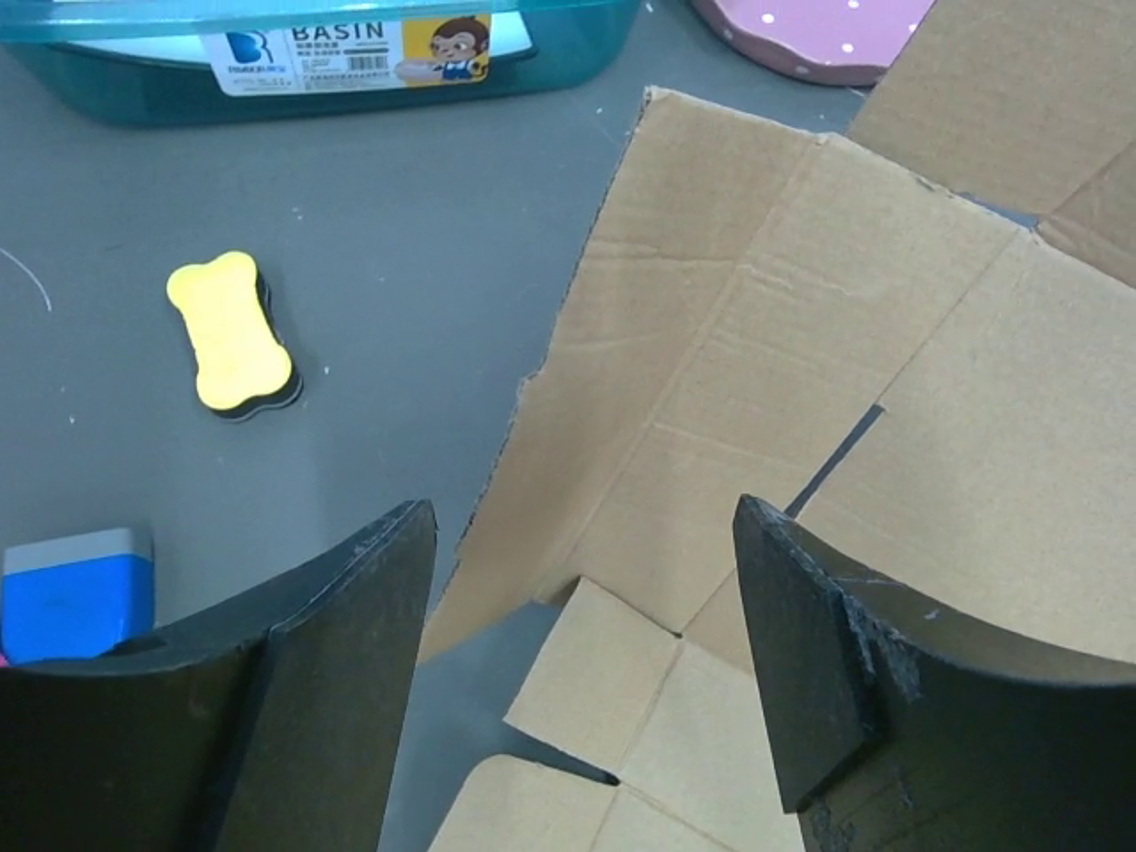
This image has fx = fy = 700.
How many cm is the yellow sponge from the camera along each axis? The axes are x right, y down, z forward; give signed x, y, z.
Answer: (-13.7, -2.2, 28.5)
